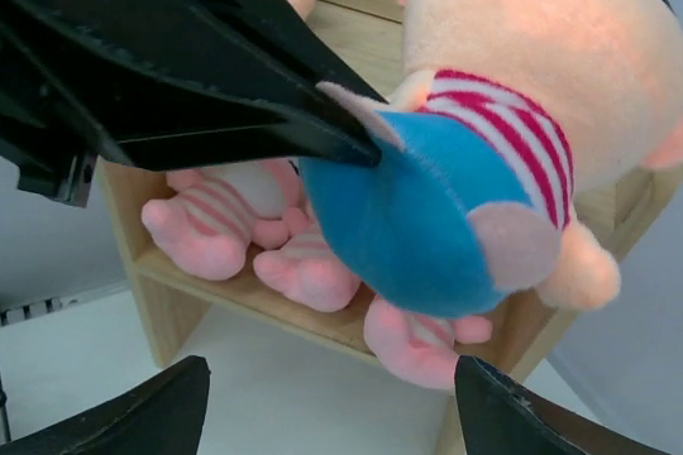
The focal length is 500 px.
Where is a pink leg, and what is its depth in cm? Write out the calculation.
Location: (213, 257)
Opposite edges: (142, 211), (239, 271)
Size in pixels = √((239 − 142)² + (271 − 211)²) = 114 px
Real size ≈ 9.8 cm
Depth = focal length × real size / size in pixels = 500 × 9.8 / 114 = 43.0 cm
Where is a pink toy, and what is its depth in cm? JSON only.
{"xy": [227, 206], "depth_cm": 47.1}
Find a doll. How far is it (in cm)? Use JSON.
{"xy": [567, 95], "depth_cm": 15.3}
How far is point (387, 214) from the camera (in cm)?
15.4
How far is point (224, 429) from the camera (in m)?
0.622
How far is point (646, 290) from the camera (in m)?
0.610
